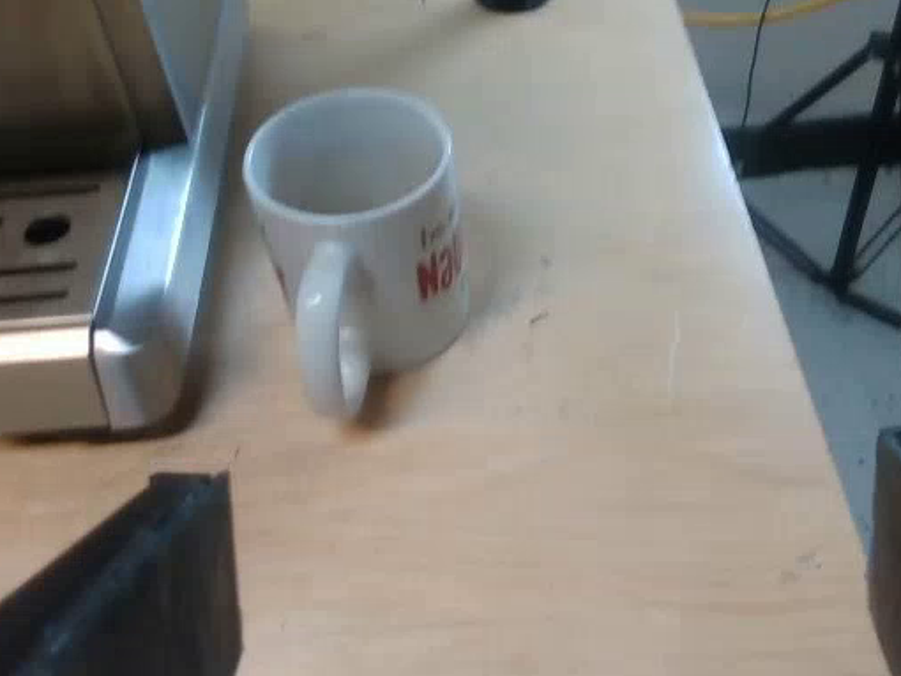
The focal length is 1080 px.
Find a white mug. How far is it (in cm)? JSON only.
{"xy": [352, 168], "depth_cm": 47.4}
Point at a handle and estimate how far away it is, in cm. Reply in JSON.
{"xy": [327, 306], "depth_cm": 39.0}
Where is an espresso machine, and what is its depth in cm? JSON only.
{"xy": [96, 20], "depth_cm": 45.0}
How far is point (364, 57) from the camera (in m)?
0.641
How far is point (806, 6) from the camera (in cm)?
147.9
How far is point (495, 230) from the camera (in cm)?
53.4
